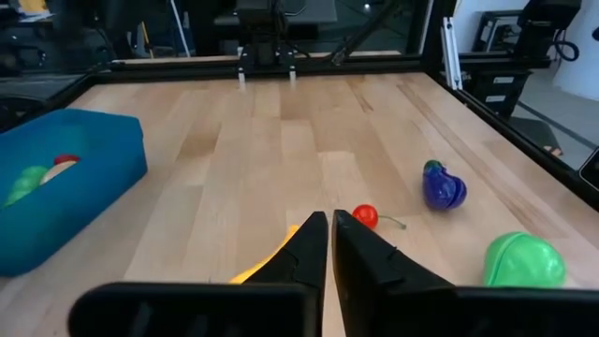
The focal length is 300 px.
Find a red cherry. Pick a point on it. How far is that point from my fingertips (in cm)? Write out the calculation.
Where the fingertips would meet: at (330, 224), depth ≈ 11.0 cm
Red cherry: at (365, 213), depth ≈ 28.7 cm
Forward = object depth - fingertip depth = 28.7 - 11.0 = 17.7 cm
Right of the fingertips ≈ 5.0 cm
Down from the fingertips ≈ 2.1 cm
Distance = √(forward² + right² + down²) = √(17.7² + 5.0² + 2.1²) = 18.5 cm
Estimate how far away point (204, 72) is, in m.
0.65
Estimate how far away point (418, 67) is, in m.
0.68
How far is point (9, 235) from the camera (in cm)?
23.6
